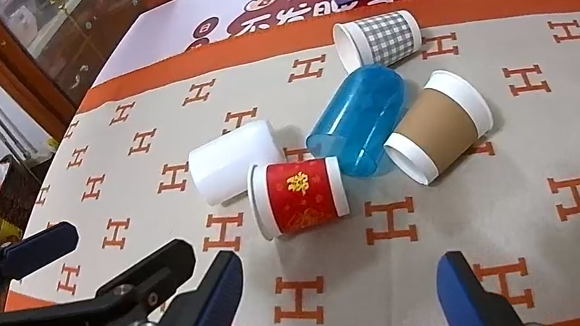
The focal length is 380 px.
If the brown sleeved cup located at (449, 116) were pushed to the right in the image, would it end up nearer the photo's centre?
no

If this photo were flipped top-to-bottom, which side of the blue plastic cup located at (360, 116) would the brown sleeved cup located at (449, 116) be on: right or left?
right

